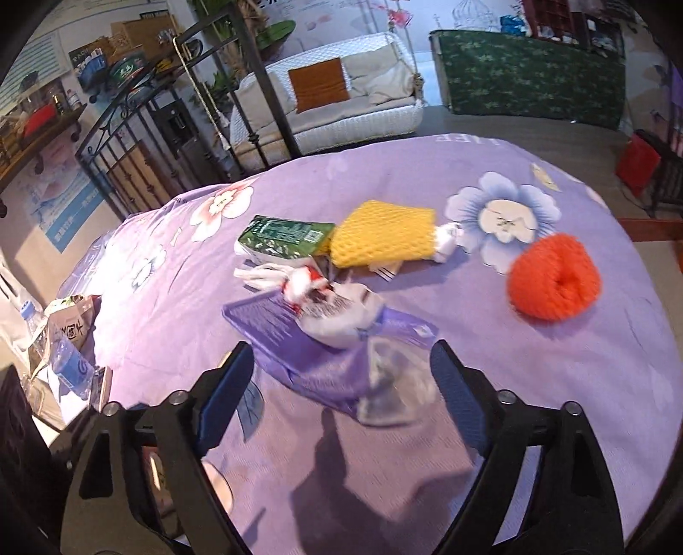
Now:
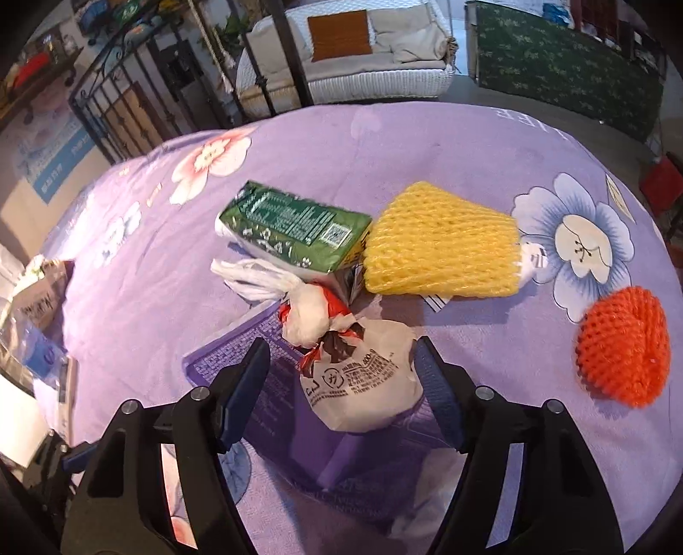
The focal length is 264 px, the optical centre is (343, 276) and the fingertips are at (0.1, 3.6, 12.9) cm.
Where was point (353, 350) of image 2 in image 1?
[326, 297]
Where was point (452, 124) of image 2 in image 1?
[400, 154]
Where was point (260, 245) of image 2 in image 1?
[267, 252]
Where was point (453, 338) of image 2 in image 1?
[404, 296]
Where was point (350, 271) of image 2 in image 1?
[325, 260]
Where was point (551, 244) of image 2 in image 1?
[476, 224]
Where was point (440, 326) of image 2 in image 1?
[393, 289]
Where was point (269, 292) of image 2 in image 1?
[275, 281]
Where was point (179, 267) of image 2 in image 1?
[204, 284]
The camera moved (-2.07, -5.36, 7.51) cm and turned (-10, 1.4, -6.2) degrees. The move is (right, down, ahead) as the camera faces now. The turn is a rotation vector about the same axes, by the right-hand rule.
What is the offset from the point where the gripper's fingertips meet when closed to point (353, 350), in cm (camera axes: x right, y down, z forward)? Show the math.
In image 1: (326, 297)
Lens distortion: small
Without the rotation = (326, 297) rotated by (10, -1.4, 6.2) degrees = (320, 249)
Disparity in y = 249 - 350 = -101 px
Pixels from centre = 249 - 276 = -27 px
Depth = (focal length * move down - pixels from centre * move ahead) / disparity = (264 * (-5.36) - (-27) * 7.51) / (-101) = (-1415.04 - (-202.77)) / (-101) = -1212.27 / (-101) = 12.0 cm
Right of the camera = (x - centre x) * depth / focal length = (353 - 343) * 12.0 / 264 = 0.5 cm
Down from the camera = (y - centre y) * depth / focal length = (350 - 276) * 12.0 / 264 = 3.4 cm
From the fingertips = (right, down, depth) - fingertips = (0.5, 3.4, 12.0) - (0.1, 3.6, 12.9) = (0.4, -0.2, -0.9) cm
Between the fingers? yes
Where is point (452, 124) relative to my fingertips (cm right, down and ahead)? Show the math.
In image 1: (400, 154)
Lens distortion: too large to triangulate
Depth by eye ≈ 22.4 cm
Right of the camera ≈ 11.4 cm
Down from the camera ≈ -15.9 cm
From the fingertips = (right, down, depth) - fingertips = (11.4, -15.9, 22.4) - (0.1, 3.6, 12.9) = (11.3, -19.5, 9.5) cm
Between the fingers? no
